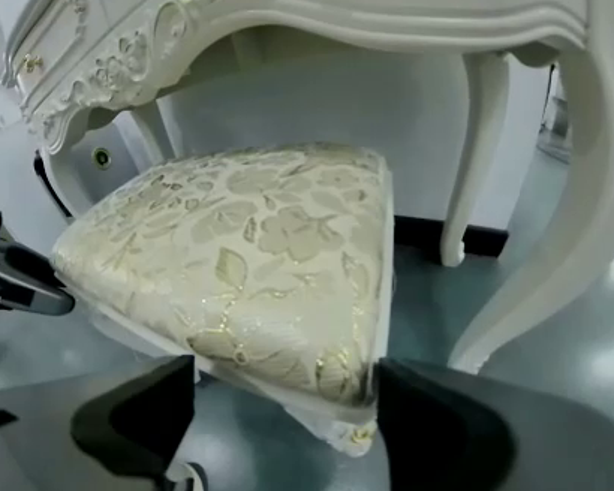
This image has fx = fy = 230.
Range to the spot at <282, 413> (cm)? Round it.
38 cm
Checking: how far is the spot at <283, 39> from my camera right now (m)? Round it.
0.37 m
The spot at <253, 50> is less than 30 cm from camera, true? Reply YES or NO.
NO
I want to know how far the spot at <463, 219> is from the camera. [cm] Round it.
50 cm
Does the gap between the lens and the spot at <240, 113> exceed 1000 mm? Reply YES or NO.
NO
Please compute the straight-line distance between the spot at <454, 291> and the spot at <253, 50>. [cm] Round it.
75 cm
